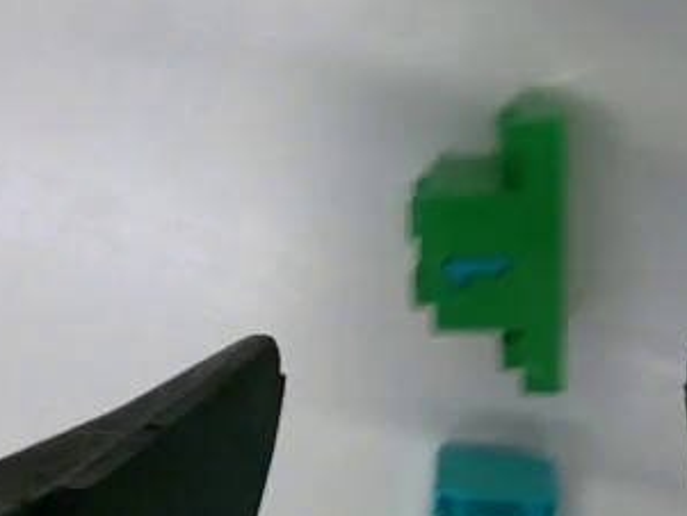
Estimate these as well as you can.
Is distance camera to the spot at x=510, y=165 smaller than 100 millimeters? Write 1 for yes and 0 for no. 0
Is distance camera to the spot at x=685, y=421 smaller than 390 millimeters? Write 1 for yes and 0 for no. 1
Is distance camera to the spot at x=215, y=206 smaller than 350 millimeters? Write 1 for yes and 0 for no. 1
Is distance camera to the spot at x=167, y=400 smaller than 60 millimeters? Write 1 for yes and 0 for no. 0
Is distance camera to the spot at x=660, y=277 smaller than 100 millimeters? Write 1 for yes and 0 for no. 0
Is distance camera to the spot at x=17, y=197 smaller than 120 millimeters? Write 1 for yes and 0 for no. 0
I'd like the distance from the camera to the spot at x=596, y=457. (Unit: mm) 238 millimeters
